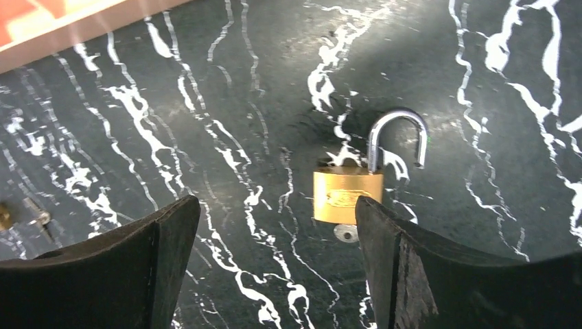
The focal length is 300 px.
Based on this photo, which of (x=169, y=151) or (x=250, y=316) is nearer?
(x=169, y=151)

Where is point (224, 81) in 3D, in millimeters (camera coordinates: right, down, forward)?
(-49, -63, 220)

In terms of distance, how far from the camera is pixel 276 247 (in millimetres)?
262

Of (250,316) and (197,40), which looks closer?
(197,40)

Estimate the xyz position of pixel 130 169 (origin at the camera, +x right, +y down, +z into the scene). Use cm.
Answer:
(-14.8, 0.2, 27.1)

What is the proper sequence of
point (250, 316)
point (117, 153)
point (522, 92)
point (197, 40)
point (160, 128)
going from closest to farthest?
point (522, 92), point (197, 40), point (160, 128), point (117, 153), point (250, 316)

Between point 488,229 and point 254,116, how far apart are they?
18.9 centimetres

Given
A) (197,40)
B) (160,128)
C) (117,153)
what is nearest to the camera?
(197,40)

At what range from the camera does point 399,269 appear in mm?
91

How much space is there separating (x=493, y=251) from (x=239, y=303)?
0.752ft

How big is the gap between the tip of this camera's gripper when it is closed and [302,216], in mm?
100

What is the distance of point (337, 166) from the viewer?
0.729 ft

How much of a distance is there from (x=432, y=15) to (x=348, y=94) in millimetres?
66

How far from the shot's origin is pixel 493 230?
212 millimetres

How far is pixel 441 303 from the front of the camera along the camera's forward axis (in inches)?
2.63

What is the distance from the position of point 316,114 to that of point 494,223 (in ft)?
0.486

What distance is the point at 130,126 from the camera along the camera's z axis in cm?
25.4

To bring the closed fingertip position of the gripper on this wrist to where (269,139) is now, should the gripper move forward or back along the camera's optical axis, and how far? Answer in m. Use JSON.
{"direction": "forward", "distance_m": 0.079}

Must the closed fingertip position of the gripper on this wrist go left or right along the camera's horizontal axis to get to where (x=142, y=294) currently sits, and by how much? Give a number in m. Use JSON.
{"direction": "left", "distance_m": 0.039}

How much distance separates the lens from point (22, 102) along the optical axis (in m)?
0.273

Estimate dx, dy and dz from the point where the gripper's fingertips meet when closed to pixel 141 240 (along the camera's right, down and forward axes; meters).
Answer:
(-0.039, 0.005, -0.057)

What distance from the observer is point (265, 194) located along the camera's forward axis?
24.6cm

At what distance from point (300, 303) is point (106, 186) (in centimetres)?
21.8

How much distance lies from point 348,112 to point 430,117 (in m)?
0.053

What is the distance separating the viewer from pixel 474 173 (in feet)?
0.659

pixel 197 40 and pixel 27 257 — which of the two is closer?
pixel 197 40

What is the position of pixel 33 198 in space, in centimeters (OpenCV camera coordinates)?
(-27.7, 3.3, 31.6)
